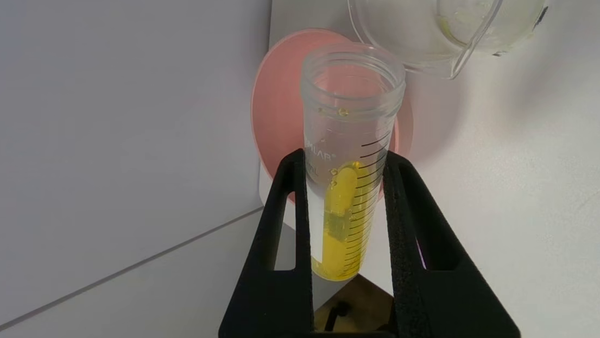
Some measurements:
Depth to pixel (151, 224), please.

36.5 centimeters

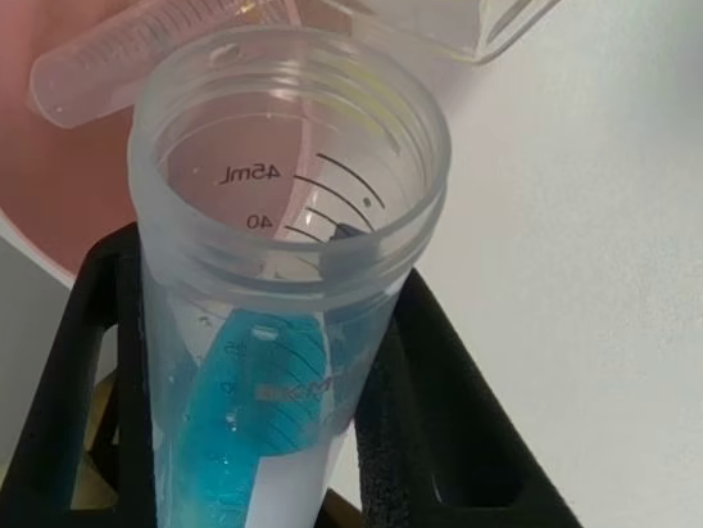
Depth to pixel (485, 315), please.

30.9 centimeters

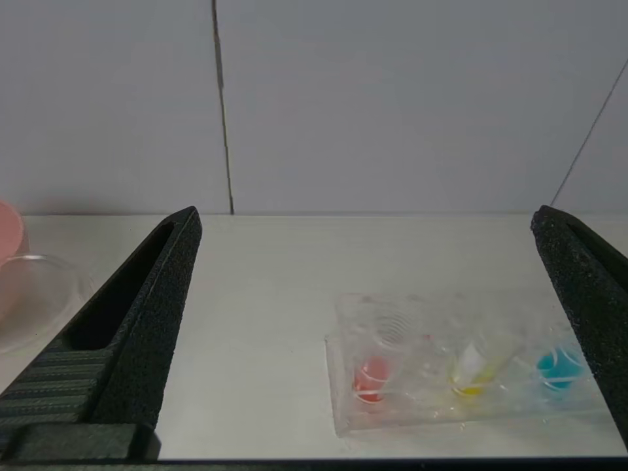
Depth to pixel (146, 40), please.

36.6 centimeters

